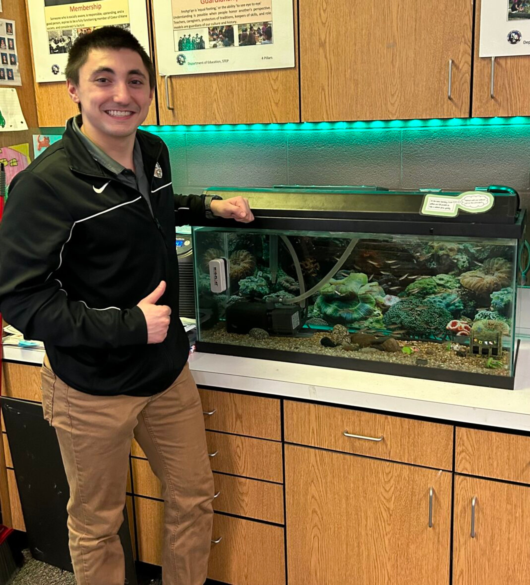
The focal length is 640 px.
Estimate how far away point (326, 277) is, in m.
1.93
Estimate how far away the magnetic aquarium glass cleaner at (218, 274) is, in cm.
202.9
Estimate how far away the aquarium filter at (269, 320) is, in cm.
202.7
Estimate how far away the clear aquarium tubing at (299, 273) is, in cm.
194.9
